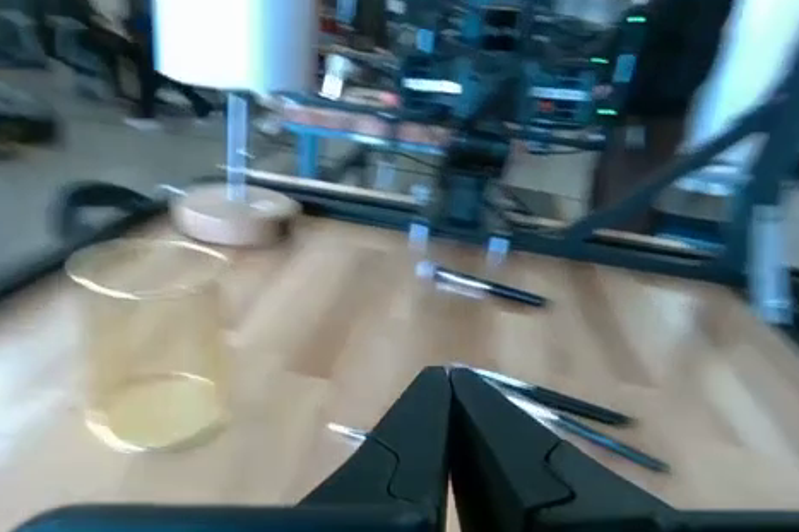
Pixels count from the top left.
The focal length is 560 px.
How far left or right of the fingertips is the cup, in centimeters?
15.0 centimetres to the left
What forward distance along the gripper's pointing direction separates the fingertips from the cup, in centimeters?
18.0 centimetres
